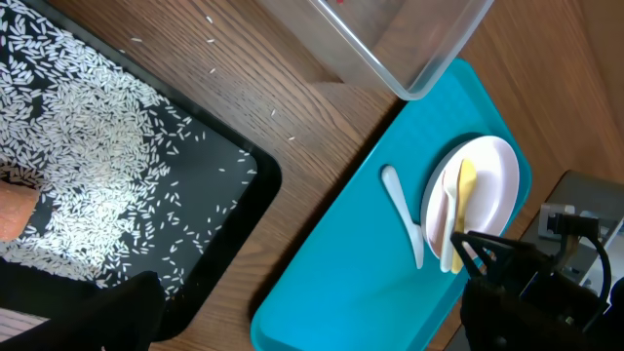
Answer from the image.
> Robot, how far forward along the approach axis is the black tray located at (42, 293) from your fingertips?
10.1 centimeters
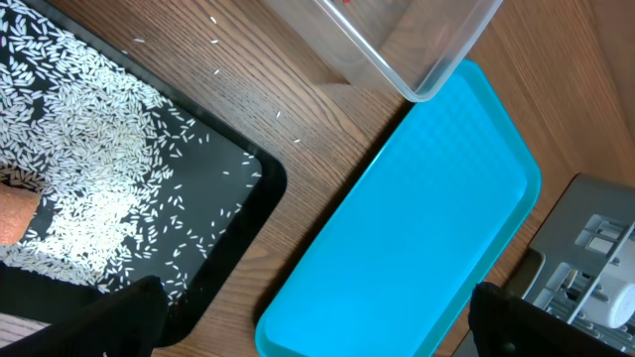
> Robot, how far forward along the approach axis is the black tray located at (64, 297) from your fingertips?
11.1 centimeters
